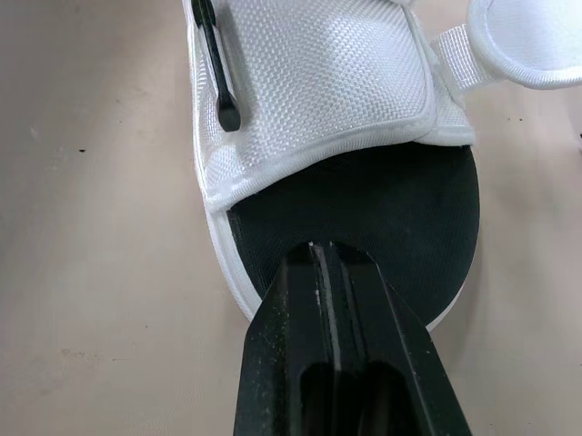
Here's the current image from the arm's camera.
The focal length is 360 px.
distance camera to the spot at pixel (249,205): 3.8 in
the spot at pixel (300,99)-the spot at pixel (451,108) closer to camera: the spot at pixel (300,99)
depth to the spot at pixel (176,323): 4.1 in
